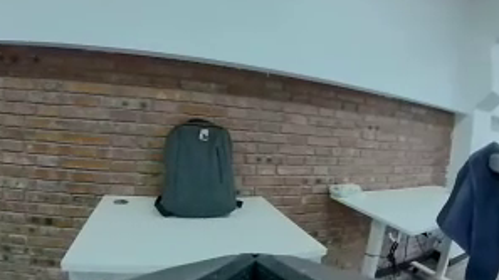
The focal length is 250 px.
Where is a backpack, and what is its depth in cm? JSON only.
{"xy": [197, 170], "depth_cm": 99.1}
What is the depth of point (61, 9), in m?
0.848
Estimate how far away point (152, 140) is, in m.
1.154
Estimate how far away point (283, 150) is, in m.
1.375
